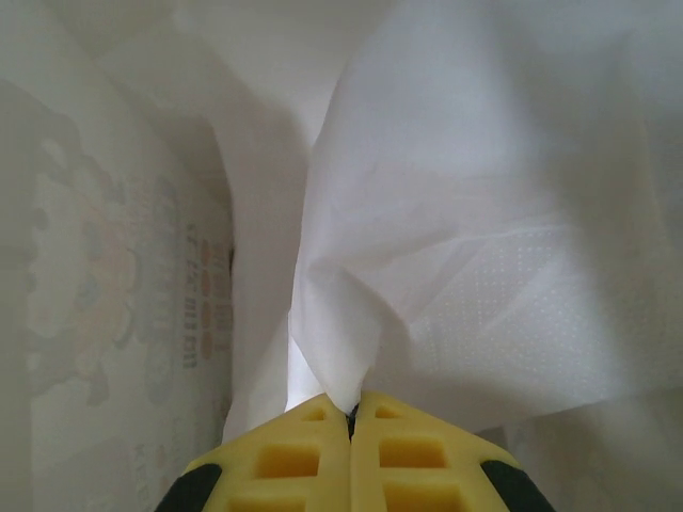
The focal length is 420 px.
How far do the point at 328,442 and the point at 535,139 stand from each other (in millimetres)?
86

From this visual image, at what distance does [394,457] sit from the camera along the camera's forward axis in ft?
0.230

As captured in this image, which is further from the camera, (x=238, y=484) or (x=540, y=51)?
(x=540, y=51)

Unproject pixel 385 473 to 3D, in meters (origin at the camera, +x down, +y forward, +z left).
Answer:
(0.032, 0.060, -0.006)

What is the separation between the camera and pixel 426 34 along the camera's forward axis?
4.07 inches

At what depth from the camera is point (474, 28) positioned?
0.101 meters

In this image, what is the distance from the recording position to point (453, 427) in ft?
0.241

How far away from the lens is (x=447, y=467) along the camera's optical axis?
0.065 m

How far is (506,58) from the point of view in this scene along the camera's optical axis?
0.332 feet

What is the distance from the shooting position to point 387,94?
108 mm

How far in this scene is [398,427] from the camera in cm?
7.4

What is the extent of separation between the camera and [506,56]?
101mm

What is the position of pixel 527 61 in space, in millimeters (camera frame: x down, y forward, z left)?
(-48, 101, -45)

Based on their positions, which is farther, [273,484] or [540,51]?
[540,51]

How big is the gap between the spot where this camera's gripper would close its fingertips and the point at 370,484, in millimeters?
36

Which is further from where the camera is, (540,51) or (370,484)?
(540,51)

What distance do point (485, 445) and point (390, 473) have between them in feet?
0.059

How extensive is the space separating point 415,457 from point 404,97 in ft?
0.274

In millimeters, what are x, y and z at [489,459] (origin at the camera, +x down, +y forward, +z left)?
(31, 63, -22)

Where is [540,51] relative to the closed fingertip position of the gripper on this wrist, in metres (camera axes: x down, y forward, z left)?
(-0.085, 0.007, -0.047)
